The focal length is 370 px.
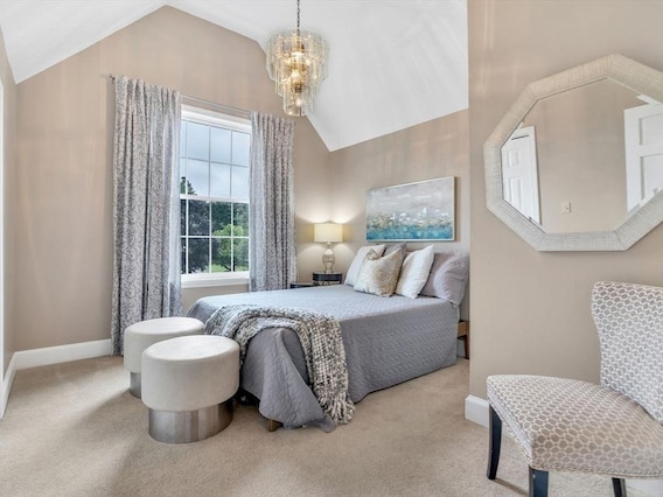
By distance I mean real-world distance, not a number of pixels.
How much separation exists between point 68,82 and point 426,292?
3.82 meters

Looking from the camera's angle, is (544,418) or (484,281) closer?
(544,418)

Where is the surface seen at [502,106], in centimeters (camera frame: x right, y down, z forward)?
(97, -81, 209)

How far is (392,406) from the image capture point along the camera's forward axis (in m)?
2.41

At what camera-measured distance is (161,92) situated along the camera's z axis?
12.6 feet

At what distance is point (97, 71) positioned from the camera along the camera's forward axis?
3560 millimetres

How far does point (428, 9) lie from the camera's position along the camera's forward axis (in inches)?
125

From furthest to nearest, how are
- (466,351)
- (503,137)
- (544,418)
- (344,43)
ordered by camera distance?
(344,43)
(466,351)
(503,137)
(544,418)

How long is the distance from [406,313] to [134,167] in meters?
2.94

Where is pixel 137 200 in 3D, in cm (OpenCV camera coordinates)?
(-191, -48, 366)

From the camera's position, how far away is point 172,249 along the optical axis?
12.9 ft

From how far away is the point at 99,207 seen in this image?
3.59 metres

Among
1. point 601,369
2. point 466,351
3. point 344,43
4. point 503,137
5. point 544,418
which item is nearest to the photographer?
point 544,418

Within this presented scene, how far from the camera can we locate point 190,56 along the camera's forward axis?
411cm

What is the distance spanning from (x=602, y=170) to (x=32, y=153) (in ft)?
13.8

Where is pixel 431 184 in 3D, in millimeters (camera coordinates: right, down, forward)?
(1084, -691, 4006)

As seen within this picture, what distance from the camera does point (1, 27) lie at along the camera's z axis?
2353mm

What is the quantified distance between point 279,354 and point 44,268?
2.60 metres

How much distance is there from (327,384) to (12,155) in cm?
302

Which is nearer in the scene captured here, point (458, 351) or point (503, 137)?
point (503, 137)

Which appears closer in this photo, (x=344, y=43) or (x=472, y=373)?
(x=472, y=373)

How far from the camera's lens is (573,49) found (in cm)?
181

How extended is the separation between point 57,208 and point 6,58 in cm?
124
